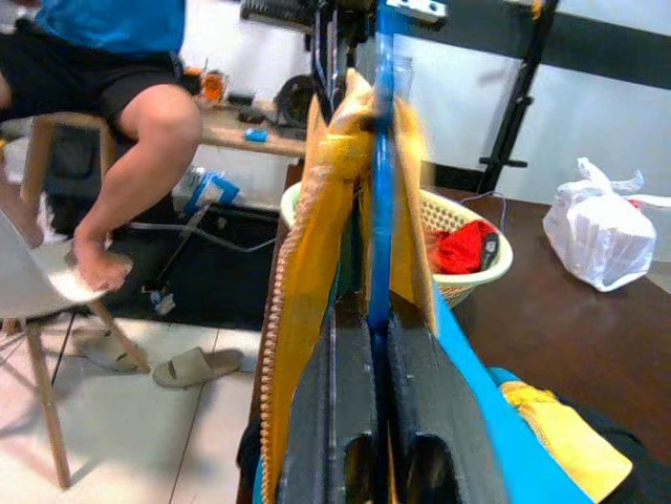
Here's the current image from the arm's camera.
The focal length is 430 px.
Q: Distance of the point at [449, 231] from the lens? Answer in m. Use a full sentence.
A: The point at [449, 231] sits 0.650 m from the camera.
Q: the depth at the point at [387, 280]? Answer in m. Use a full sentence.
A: Looking through the camera, the point at [387, 280] is about 0.086 m away.
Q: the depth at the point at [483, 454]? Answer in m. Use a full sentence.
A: The picture puts the point at [483, 454] at a depth of 0.061 m.
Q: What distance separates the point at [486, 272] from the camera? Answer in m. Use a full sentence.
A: The camera sees the point at [486, 272] at a depth of 0.474 m.
